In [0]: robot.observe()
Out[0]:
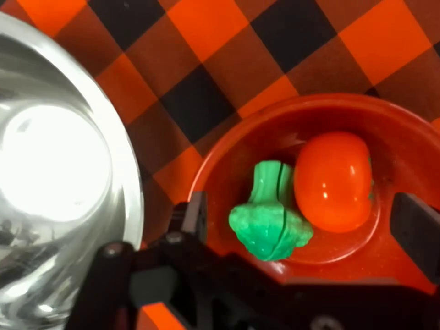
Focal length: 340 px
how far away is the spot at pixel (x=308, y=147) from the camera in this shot Approx. 7.7 in
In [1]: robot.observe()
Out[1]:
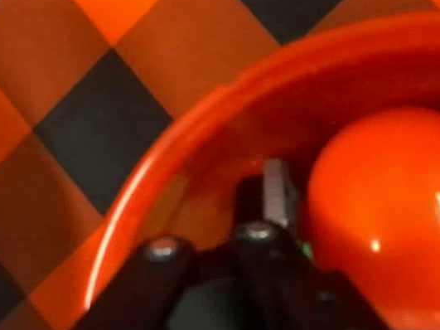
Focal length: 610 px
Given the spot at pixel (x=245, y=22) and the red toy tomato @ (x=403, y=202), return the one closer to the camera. The red toy tomato @ (x=403, y=202)
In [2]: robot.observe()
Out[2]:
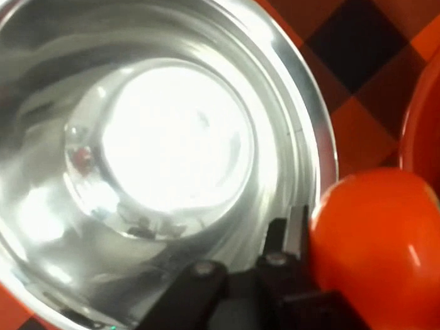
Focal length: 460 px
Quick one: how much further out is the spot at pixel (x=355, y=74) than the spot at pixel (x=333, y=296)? Approx. 6.0 in
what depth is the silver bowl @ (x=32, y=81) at Approx. 9.9 in
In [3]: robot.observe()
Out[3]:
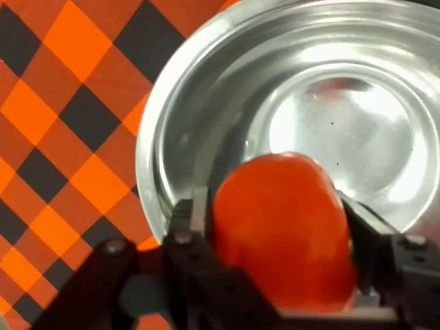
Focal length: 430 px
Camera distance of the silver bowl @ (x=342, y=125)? Approx. 9.8 in
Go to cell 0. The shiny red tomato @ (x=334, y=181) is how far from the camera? Approx. 7.2 in
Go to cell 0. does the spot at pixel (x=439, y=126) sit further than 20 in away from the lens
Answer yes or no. No
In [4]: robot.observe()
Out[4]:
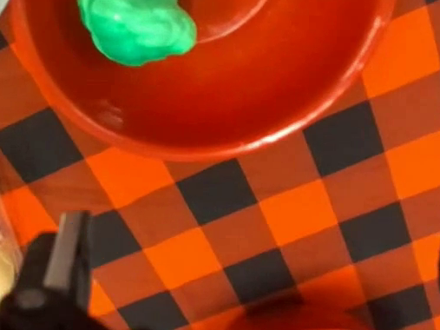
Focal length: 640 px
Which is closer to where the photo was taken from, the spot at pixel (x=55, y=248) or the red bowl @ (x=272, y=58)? The spot at pixel (x=55, y=248)
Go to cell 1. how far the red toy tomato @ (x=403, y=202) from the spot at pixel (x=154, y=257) Approx. 2.2 in
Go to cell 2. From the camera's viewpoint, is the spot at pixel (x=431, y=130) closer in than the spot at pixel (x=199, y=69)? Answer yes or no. Yes
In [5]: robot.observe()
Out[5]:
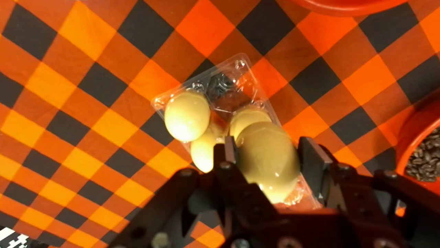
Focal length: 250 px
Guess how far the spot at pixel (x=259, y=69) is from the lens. Approx. 10.3 in
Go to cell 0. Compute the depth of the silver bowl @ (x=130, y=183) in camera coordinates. Approx. 7.0 in
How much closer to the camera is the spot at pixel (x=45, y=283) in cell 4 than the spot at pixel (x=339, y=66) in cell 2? 5.2 in
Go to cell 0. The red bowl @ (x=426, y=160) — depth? Approx. 7.2 in
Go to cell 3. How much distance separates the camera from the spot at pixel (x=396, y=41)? Approx. 8.1 in
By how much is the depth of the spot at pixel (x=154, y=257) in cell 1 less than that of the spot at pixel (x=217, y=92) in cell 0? 4.5 in
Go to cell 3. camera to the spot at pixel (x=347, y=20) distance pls Approx. 7.9 in
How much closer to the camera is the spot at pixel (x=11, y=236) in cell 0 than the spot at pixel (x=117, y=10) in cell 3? 1.6 in
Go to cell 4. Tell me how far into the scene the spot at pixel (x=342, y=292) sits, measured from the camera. Approx. 17.7 in
